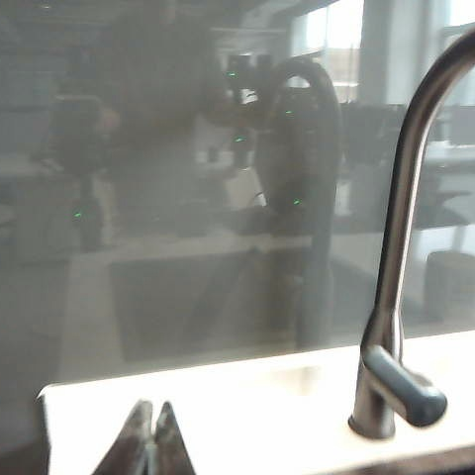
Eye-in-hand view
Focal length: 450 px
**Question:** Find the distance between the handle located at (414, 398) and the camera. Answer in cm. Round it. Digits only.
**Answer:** 39

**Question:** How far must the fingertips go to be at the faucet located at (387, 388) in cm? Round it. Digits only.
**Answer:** 38

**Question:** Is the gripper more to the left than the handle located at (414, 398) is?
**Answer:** yes

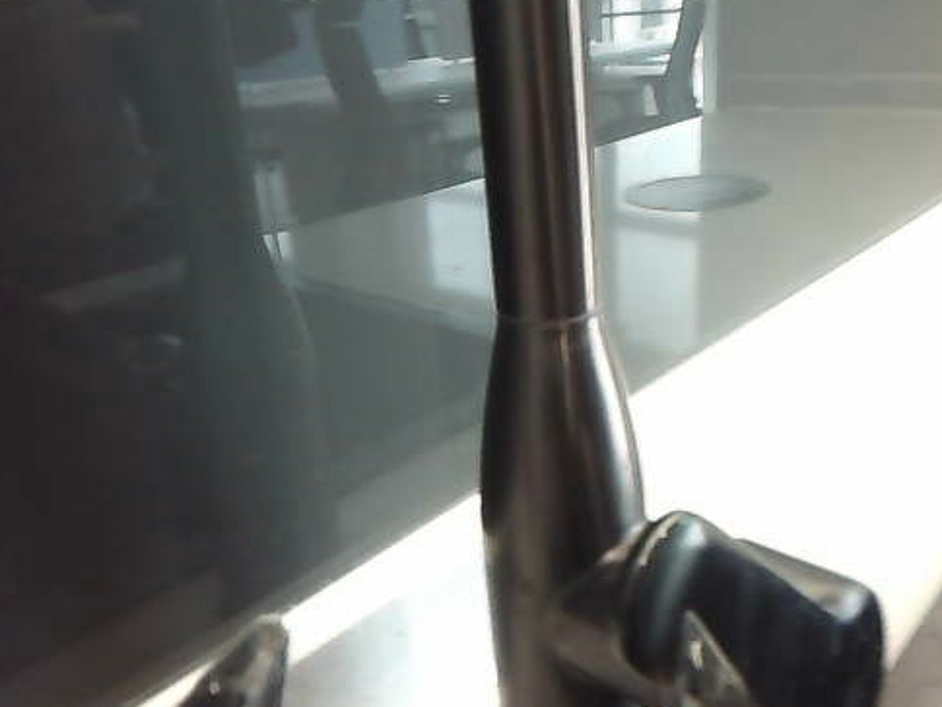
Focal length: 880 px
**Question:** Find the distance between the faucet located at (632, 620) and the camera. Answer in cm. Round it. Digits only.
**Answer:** 11

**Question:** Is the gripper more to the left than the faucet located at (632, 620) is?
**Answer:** yes

